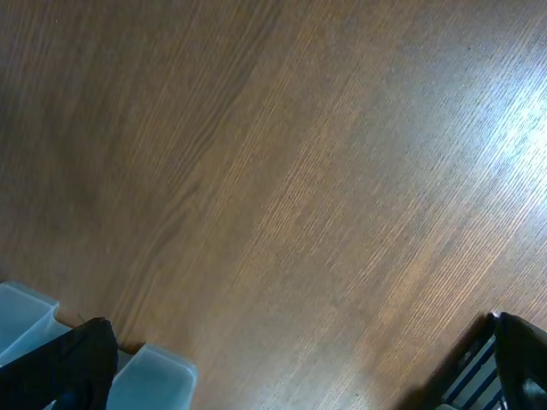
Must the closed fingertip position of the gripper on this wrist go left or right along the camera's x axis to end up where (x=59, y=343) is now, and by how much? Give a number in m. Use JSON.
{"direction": "left", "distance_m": 0.049}

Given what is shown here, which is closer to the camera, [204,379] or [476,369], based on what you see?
[476,369]

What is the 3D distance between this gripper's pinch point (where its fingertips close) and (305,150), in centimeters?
25.7

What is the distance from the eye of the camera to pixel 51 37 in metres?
0.333

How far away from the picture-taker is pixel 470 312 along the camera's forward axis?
0.362 meters

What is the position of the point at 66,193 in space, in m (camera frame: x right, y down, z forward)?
(-0.203, -0.012, 0.372)

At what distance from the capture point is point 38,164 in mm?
367

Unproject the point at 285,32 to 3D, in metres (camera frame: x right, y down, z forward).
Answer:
(0.011, -0.146, 0.311)

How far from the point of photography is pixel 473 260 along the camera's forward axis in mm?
347

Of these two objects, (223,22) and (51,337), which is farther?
(51,337)

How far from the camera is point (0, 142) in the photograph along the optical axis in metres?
0.365

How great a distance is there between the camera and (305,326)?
385mm

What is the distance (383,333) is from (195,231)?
0.219 m

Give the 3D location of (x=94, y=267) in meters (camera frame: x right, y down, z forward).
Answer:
(-0.185, 0.064, 0.392)

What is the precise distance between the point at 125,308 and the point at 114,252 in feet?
0.211

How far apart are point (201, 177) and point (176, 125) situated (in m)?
0.052

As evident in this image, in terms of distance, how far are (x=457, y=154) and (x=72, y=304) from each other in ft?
1.377

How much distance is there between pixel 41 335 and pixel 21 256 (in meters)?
0.084

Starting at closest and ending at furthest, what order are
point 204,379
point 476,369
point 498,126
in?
point 498,126 → point 476,369 → point 204,379

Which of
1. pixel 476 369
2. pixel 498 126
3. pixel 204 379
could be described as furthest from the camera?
pixel 204 379

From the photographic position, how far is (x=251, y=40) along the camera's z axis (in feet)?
1.037

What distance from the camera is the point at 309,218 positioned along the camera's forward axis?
1.157 feet

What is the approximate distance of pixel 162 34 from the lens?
32.2 centimetres

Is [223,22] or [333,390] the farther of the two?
[333,390]

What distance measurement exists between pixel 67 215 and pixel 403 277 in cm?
34.1

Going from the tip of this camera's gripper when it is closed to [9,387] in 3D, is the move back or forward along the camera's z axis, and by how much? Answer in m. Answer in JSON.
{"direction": "back", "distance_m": 0.030}

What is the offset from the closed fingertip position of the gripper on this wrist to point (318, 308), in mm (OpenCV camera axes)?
(42, 71, 283)
